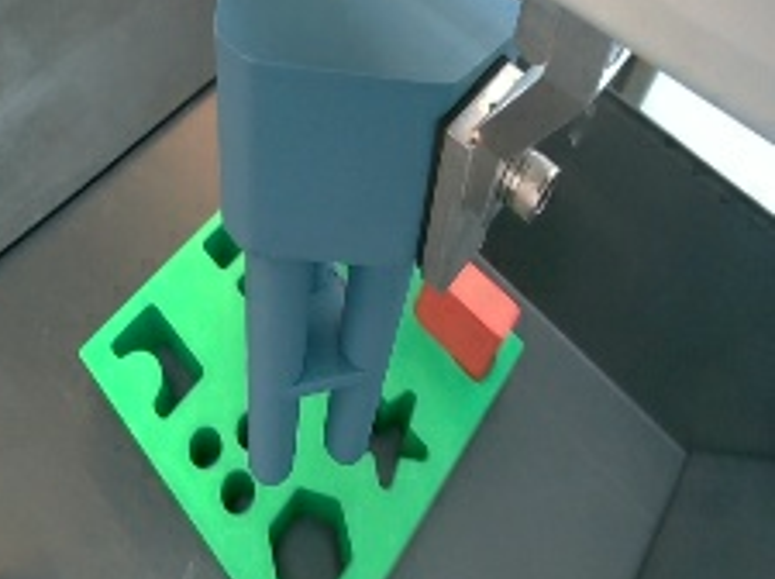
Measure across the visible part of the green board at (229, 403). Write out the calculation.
Real size ~ 24.0 cm
Opposite edges: (104, 327), (419, 518)
Apparent size = sqrt((419 - 104)**2 + (518 - 327)**2) = 368 px
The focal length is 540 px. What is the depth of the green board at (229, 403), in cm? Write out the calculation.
Depth = focal length * real size / apparent size = 540 * 24.0 / 368 = 35.2 cm
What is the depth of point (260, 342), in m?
0.166
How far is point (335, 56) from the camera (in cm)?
11.2
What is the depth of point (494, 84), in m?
0.115
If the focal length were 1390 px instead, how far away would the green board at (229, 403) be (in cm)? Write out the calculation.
Depth = focal length * real size / apparent size = 1390 * 24.0 / 368 = 90.7 cm
